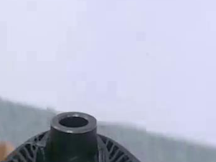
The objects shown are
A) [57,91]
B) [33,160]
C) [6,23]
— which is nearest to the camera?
[33,160]

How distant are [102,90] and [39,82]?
9.0 cm

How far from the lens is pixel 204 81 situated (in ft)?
1.354

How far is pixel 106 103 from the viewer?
0.417 meters

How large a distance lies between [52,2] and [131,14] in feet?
0.339

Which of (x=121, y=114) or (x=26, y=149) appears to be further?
(x=121, y=114)

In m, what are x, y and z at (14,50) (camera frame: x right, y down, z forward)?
(-0.128, -0.041, 0.377)

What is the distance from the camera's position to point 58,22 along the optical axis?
36.6 centimetres

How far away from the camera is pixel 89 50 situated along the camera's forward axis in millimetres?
384

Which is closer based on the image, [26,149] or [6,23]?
[26,149]

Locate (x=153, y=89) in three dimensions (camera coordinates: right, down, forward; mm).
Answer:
(66, 12, 412)

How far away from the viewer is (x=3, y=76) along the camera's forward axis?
39.0 centimetres

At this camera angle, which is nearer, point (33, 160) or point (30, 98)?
point (33, 160)

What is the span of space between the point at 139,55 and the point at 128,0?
0.248 feet

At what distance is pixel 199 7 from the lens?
1.225ft

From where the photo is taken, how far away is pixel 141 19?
1.222ft

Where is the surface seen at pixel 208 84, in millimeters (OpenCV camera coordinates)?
(145, 5, 415)

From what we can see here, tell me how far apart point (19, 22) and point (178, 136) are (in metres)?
0.286

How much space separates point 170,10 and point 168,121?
16.6cm

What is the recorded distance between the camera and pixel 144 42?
0.385 meters

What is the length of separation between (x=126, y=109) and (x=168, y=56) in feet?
0.323

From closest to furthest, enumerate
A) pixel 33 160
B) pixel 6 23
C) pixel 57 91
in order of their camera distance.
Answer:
pixel 33 160 → pixel 6 23 → pixel 57 91

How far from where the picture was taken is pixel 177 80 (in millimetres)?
409
